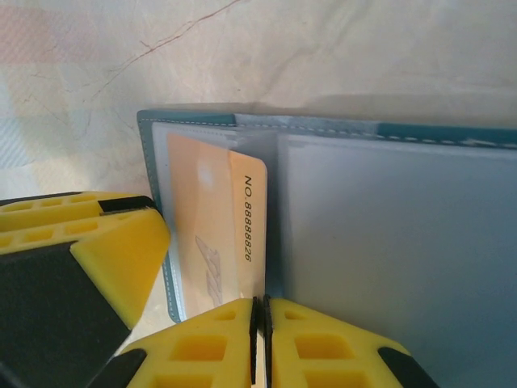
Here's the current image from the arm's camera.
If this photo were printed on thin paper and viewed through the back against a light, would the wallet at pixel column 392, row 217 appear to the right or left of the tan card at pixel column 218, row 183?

Left

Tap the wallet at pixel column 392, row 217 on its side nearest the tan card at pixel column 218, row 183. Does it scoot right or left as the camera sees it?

Right

